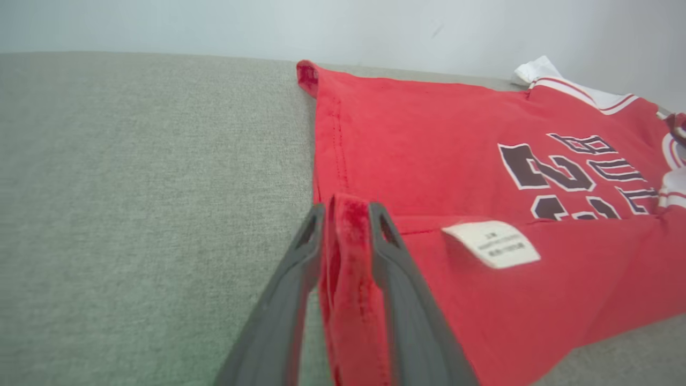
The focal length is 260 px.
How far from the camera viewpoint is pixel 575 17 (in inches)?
17.21

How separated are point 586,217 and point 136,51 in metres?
0.531

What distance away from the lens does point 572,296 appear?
0.125 meters

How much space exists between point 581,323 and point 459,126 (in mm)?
158

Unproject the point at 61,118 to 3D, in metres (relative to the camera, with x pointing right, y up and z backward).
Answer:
(-0.182, 0.056, -0.157)

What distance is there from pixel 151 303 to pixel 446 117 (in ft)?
0.781

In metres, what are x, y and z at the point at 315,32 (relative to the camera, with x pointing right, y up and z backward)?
(-0.041, 0.256, -0.381)

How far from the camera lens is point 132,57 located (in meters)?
0.218

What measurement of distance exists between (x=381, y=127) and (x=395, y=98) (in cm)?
5.0

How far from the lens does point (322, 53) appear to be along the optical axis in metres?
0.406

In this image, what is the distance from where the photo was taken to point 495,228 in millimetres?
120

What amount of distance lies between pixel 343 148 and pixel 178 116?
11.4 cm

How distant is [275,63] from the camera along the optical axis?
0.250 metres

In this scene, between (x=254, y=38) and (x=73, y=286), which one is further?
(x=254, y=38)

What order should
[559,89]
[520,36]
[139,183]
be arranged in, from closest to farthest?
[139,183] → [559,89] → [520,36]

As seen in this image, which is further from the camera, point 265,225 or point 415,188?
point 415,188

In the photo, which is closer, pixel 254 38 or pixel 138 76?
pixel 138 76

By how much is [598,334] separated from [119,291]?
0.228 metres

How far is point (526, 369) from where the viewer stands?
11.0cm

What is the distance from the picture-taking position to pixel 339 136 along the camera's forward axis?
0.172 meters

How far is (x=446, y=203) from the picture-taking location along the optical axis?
0.527 ft

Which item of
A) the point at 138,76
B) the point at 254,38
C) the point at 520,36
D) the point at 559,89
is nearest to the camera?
the point at 138,76

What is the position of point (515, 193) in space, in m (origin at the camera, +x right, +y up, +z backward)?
(0.119, 0.008, -0.177)
